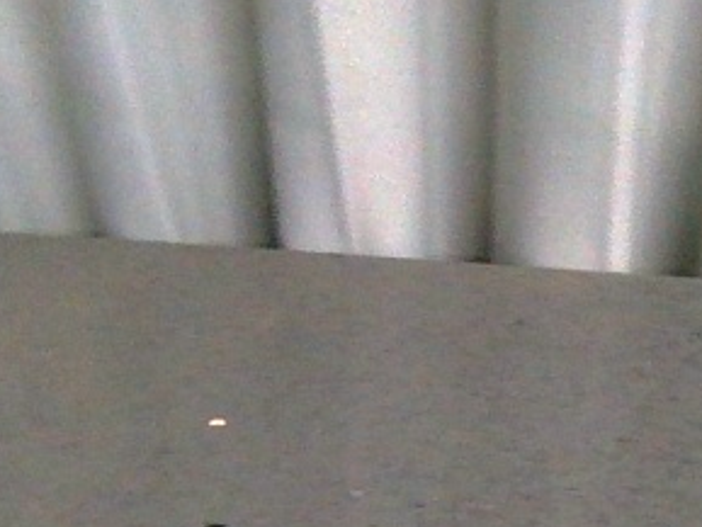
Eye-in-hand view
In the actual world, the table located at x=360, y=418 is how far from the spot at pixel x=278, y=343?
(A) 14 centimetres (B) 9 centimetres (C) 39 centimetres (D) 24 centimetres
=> B
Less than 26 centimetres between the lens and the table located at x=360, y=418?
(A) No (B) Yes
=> A
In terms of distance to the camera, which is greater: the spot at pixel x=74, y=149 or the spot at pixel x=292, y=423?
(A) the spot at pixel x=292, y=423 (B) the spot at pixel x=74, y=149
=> B
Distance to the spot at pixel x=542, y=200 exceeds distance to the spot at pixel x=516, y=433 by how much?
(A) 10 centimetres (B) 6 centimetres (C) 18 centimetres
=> A
